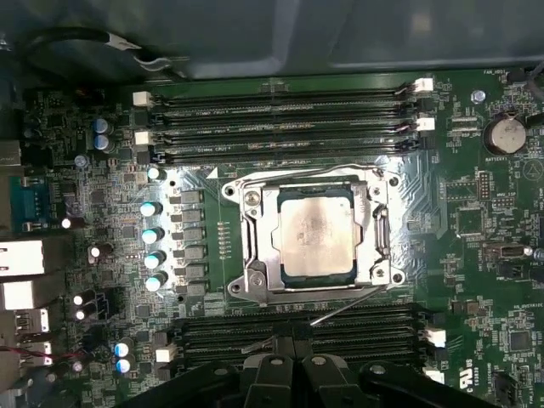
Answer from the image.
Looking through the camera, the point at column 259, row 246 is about 19.0 centimetres away.
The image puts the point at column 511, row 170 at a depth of 19.9 centimetres.
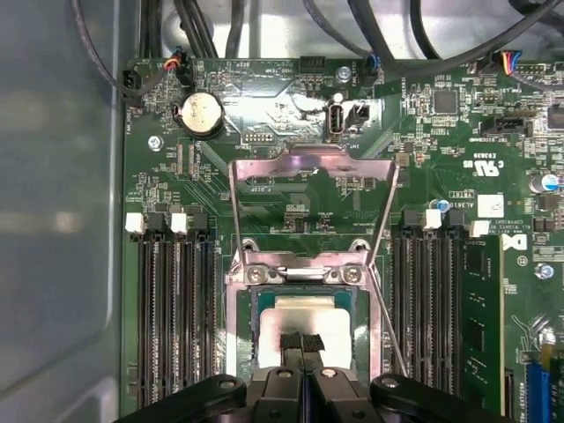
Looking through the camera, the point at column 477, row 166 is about 17.7 centimetres away.
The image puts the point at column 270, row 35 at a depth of 19.4 centimetres.
